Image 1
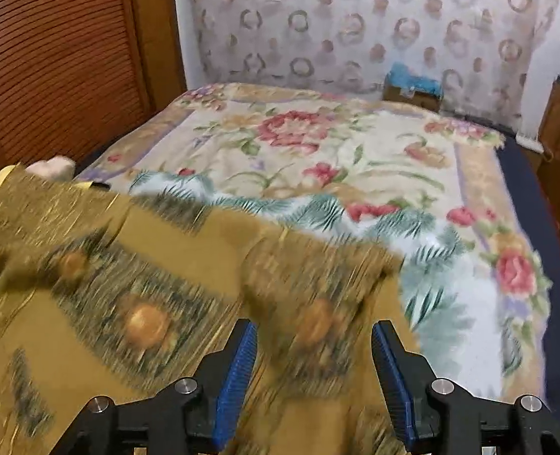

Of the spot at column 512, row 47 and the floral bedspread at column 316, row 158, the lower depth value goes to the floral bedspread at column 316, row 158.
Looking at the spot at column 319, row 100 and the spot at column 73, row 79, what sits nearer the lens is the spot at column 73, row 79.
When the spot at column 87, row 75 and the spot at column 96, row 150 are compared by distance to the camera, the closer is the spot at column 87, row 75.
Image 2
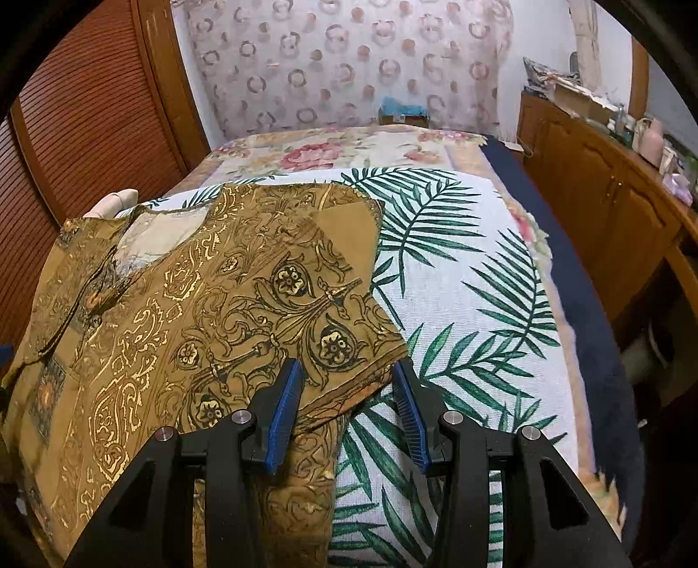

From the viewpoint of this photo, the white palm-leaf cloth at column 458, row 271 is 0.16 m away.
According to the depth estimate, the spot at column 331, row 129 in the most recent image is 1.13 m from the camera.
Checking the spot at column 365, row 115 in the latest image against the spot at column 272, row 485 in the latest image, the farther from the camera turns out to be the spot at column 365, row 115 in the latest image.
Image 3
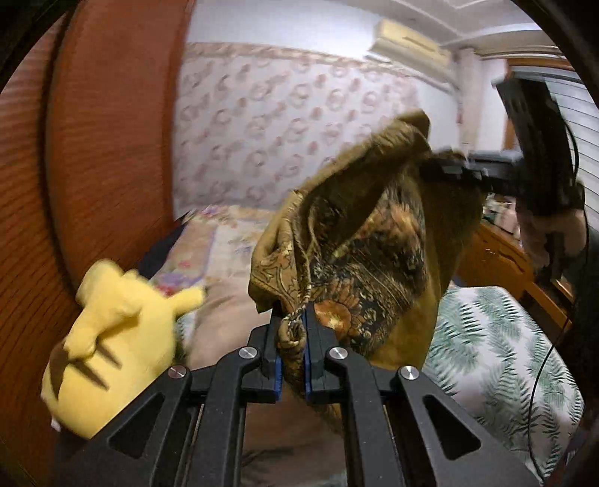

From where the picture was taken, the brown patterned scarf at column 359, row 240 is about 0.16 m away.
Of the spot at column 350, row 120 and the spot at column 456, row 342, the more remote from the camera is the spot at column 350, row 120.
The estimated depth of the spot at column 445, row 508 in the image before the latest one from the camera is 0.05 m.
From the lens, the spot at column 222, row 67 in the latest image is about 1.39 m away.
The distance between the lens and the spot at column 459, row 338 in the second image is 0.13 m.
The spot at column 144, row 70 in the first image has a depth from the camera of 1.06 m.
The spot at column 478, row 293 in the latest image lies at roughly 0.39 m from the camera.
